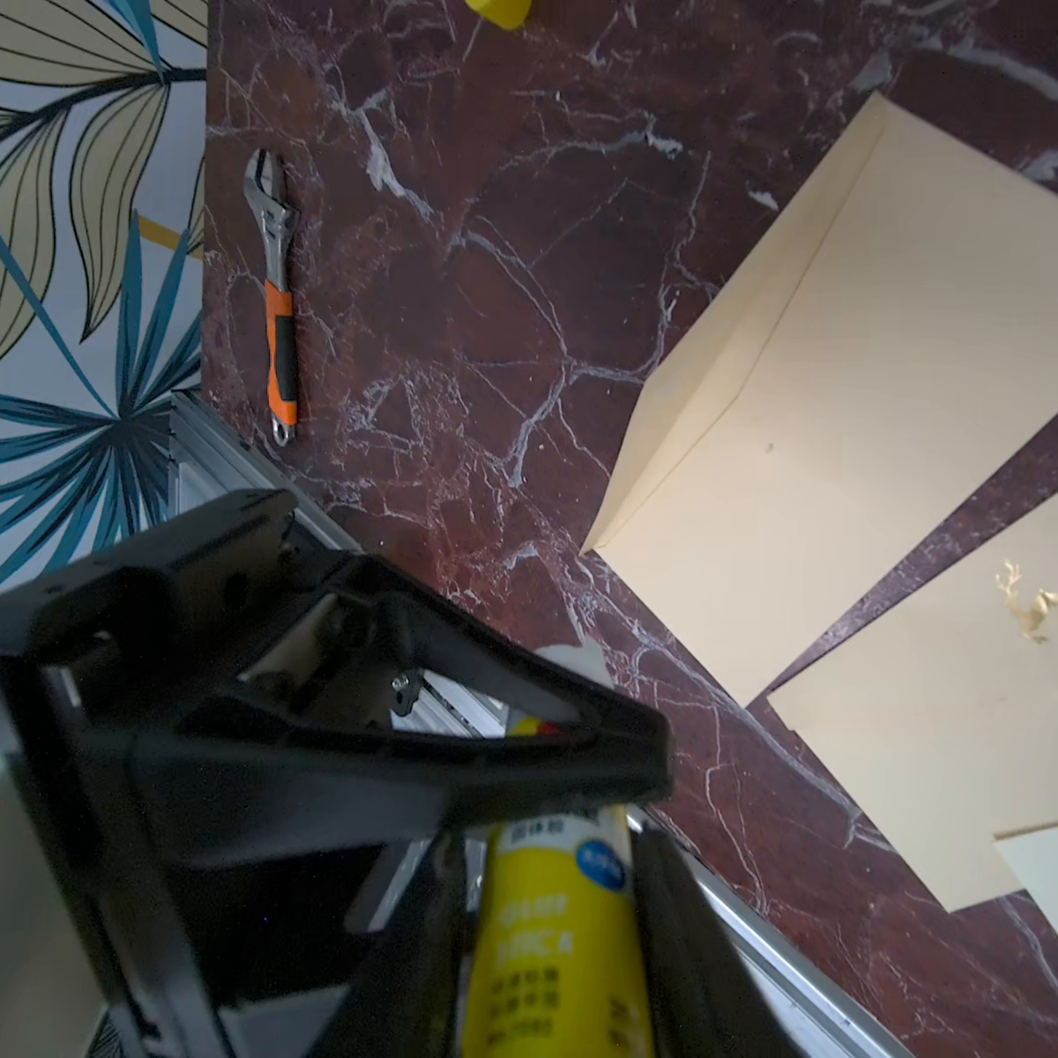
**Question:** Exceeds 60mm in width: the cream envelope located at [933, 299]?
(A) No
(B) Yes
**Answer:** B

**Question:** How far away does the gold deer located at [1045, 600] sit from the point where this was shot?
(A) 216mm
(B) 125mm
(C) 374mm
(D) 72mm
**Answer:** A

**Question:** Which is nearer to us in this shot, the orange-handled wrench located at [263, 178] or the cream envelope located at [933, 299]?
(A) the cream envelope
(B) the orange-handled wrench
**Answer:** A

